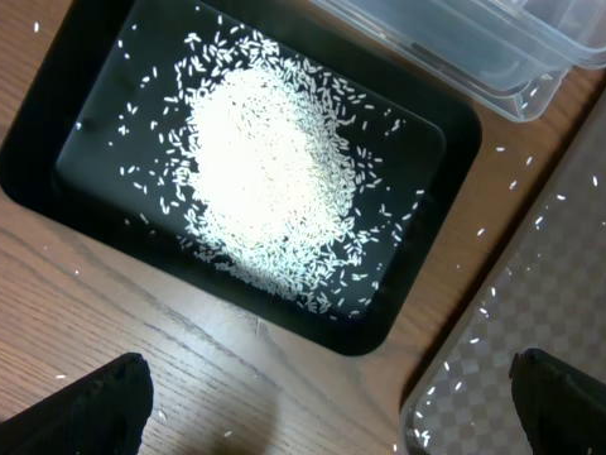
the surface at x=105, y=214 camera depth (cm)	30.1
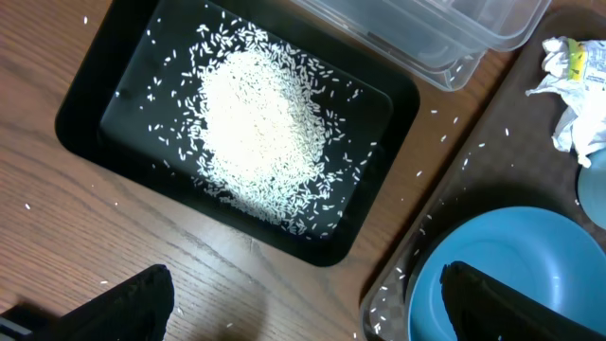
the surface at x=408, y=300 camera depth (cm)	29.0
